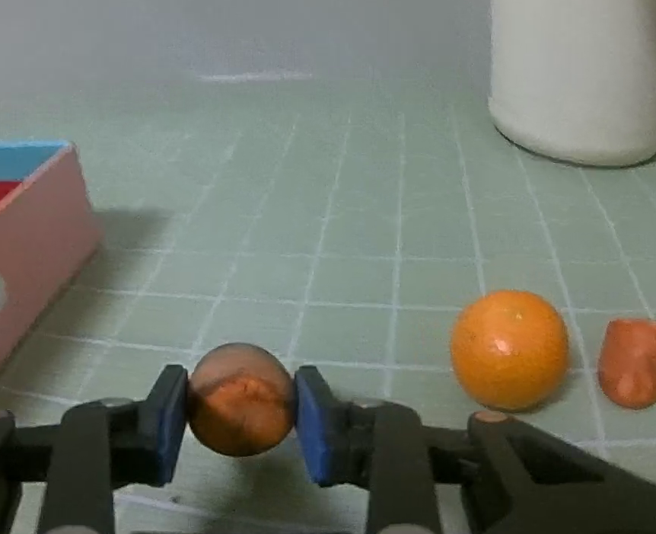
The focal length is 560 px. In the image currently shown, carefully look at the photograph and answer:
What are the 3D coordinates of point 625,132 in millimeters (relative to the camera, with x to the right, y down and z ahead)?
(180, -76, 298)

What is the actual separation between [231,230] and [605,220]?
19.4 centimetres

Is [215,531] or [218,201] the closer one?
[215,531]

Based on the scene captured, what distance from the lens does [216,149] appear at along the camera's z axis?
367mm

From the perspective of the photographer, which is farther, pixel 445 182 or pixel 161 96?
pixel 161 96

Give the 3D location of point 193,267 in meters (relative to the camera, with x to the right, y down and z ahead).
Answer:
(-0.062, 0.000, 0.259)

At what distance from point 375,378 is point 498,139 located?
222 millimetres

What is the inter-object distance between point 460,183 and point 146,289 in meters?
0.178

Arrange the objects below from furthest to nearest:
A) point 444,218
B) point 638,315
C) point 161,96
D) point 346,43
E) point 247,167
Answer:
1. point 161,96
2. point 346,43
3. point 247,167
4. point 444,218
5. point 638,315

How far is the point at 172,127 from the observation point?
411mm

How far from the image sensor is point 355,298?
0.768 ft

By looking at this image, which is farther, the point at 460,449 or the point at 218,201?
the point at 218,201

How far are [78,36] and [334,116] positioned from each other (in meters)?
0.260

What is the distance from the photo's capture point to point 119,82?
18.75 inches

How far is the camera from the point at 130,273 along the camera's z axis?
0.847ft

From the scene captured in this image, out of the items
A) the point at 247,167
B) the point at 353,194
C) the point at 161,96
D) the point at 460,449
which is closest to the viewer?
the point at 460,449

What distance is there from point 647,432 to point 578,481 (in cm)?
11.5

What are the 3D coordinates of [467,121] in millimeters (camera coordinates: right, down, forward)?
(101, -101, 385)

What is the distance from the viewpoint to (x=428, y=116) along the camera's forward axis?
39.5cm

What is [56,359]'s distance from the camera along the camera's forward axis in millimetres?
210

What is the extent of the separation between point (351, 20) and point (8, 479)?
41.9cm

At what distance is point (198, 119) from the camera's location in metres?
0.418

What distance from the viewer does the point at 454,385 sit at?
191 millimetres
